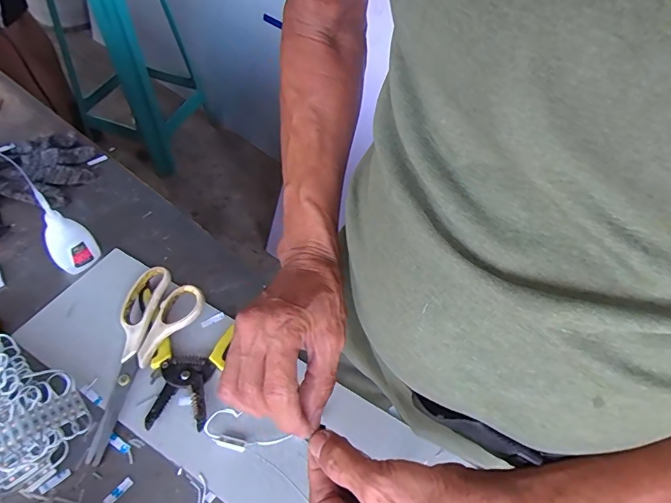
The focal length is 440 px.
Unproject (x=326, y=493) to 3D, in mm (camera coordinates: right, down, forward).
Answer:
(-6, 160, 290)

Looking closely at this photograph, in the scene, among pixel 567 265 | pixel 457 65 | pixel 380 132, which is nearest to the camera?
pixel 457 65

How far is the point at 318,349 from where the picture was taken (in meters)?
0.32

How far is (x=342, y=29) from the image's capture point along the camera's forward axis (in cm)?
38.7

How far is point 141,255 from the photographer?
52.1 cm

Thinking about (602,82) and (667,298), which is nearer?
(602,82)

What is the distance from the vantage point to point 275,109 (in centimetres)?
190.4

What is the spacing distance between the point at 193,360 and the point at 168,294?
0.08 metres

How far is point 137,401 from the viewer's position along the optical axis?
414mm

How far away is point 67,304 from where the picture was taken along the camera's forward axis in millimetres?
475

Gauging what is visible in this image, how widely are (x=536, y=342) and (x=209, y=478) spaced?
302 millimetres

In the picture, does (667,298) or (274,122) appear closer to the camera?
(667,298)

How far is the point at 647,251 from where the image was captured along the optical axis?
8.19 inches

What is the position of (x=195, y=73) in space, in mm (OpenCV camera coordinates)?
(-536, -682, 1685)

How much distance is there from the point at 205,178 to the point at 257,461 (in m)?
1.40

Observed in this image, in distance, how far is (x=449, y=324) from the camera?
0.25 metres

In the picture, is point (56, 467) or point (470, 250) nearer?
point (470, 250)

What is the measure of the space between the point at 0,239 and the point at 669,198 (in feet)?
2.05

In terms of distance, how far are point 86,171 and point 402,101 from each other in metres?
0.50

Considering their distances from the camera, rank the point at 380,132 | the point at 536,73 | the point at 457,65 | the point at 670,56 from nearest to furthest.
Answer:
the point at 670,56 → the point at 536,73 → the point at 457,65 → the point at 380,132

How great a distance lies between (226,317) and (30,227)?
0.914ft

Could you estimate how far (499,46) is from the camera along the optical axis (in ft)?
0.58

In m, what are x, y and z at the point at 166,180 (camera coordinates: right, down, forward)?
(-0.636, -0.266, 1.653)
